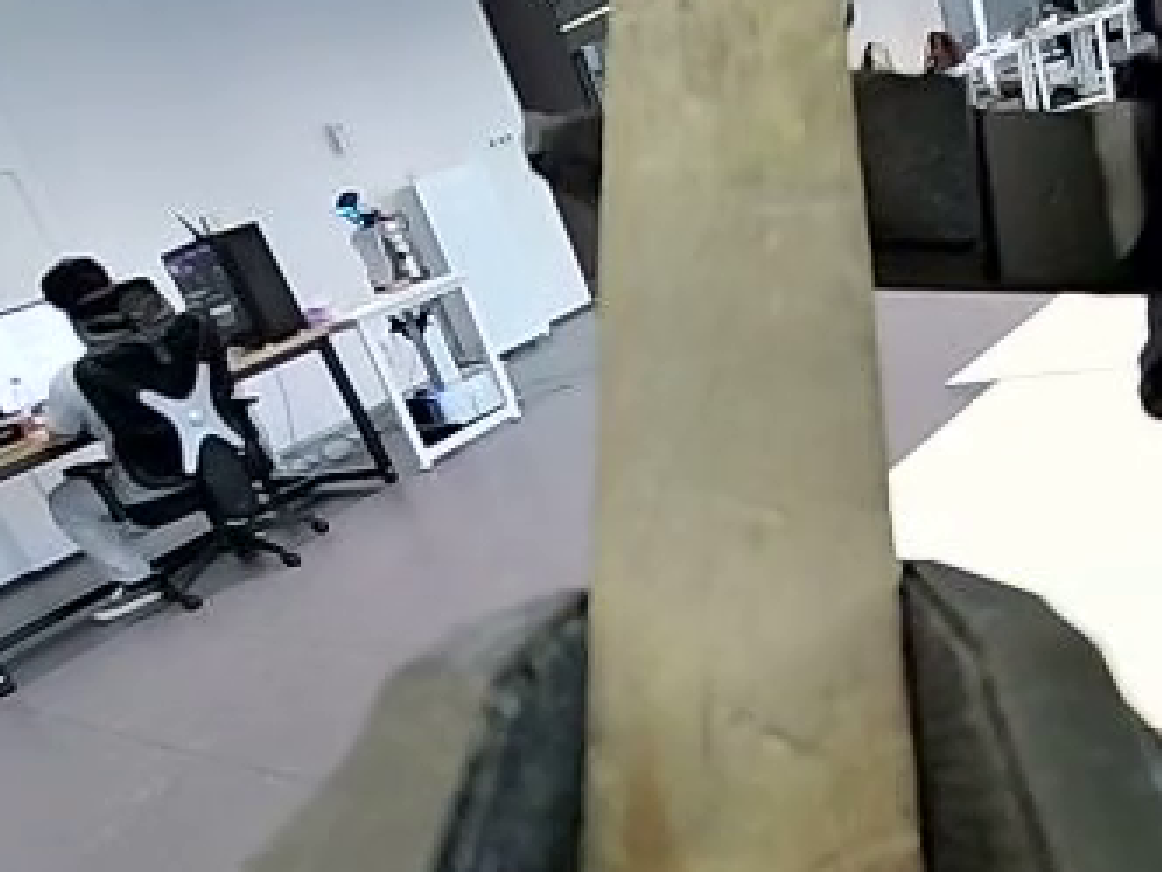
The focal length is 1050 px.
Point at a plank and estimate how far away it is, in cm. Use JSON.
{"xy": [750, 828], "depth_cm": 8.3}
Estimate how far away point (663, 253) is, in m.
0.107
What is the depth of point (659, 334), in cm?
10.3
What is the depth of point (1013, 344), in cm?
89.8
